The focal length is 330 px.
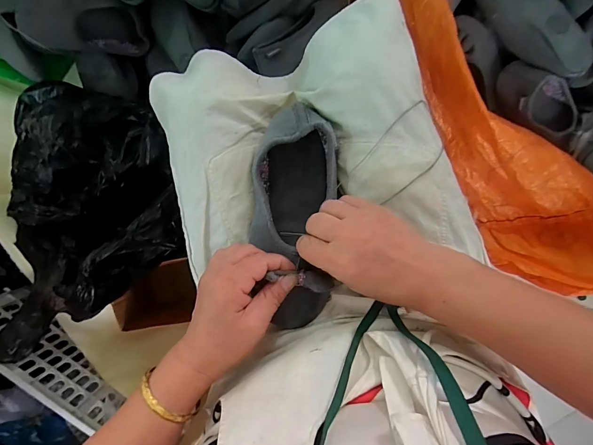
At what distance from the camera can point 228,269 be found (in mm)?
290

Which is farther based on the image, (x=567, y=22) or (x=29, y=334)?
(x=29, y=334)

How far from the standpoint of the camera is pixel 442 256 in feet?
0.896

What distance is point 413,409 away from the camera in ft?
0.670

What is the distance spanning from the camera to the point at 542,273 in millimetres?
634

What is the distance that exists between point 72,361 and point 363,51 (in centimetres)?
86.9

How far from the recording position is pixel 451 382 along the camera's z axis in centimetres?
19.6

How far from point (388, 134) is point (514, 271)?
512 millimetres

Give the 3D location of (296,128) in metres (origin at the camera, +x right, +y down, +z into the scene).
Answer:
(0.000, -0.096, 0.335)

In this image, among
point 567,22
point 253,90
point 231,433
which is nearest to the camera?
point 231,433

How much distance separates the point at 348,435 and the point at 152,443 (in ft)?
0.573

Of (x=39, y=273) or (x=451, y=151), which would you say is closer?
(x=451, y=151)

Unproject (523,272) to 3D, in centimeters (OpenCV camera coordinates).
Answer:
(45.1, 9.9, 64.8)

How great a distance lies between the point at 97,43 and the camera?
638mm

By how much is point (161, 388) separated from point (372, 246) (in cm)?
21.7

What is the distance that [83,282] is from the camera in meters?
0.481

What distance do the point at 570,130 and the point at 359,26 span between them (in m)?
0.526

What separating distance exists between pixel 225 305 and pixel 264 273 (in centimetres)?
4.5

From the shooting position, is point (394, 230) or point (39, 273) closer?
point (394, 230)

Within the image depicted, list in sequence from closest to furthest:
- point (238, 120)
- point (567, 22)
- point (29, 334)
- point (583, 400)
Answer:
point (583, 400)
point (238, 120)
point (567, 22)
point (29, 334)

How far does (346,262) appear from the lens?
0.875 ft

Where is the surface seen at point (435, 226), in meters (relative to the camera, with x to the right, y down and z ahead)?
(0.146, 0.004, 0.343)

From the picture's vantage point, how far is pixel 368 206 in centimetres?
29.2
